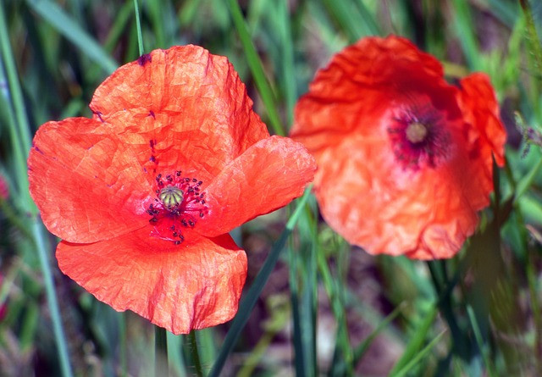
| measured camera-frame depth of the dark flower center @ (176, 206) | 0.281 meters |
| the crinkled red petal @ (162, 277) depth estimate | 0.258 meters |
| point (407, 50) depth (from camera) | 0.323 meters |
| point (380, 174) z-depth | 0.366 meters |
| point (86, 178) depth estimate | 0.274 meters |
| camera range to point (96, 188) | 0.275 meters |
